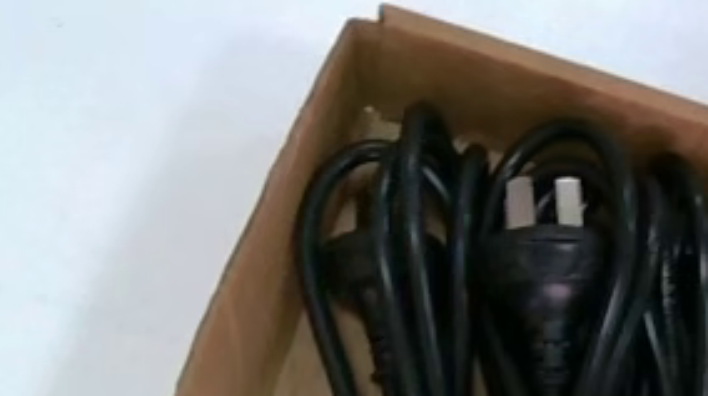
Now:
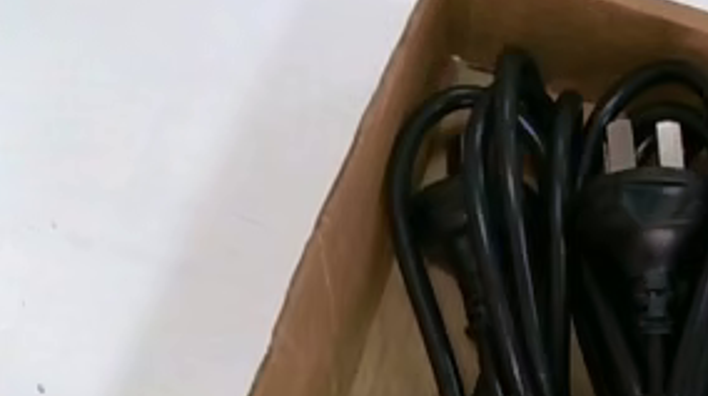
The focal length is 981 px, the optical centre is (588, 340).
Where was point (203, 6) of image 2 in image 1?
[118, 54]
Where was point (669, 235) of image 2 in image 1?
[565, 289]
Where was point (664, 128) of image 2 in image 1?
[563, 184]
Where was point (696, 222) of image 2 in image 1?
[591, 278]
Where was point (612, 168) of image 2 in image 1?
[511, 224]
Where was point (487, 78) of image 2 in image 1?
[395, 132]
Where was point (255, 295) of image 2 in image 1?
[166, 340]
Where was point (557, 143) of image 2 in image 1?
[461, 196]
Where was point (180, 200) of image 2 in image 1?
[92, 246]
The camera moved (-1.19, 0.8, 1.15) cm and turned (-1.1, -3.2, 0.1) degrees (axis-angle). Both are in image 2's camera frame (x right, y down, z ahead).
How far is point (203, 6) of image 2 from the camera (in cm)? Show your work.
Same point in image 1: (118, 54)
Lens distortion: small
With the camera's turn undone = (118, 54) rotated by (1.1, 3.2, -0.1) degrees = (181, 42)
Parallax in y = 42 - 6 = 36 px
Pixels from centre = 42 - 340 = -298 px
Depth = (focal length · move down - pixels from centre · move ahead) / parallax = (981 · 0.8 - (-298) · 1.15) / 36 = (784.8 - (-342.7)) / 36 = 1127.5 / 36 = 31.3 cm
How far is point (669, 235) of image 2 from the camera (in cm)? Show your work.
Same point in image 1: (565, 289)
Lens distortion: small
With the camera's turn undone = (565, 289) rotated by (1.1, 3.2, -0.1) degrees = (620, 270)
Parallax in x = 620 - 669 = -49 px
Pixels from centre = 620 - 588 = 32 px
Depth = (focal length · move right - pixels from centre · move ahead) / parallax = (981 · (-1.19) - 32 · 1.15) / (-49) = (-1167.39 - 36.8) / (-49) = -1204.19 / (-49) = 24.6 cm
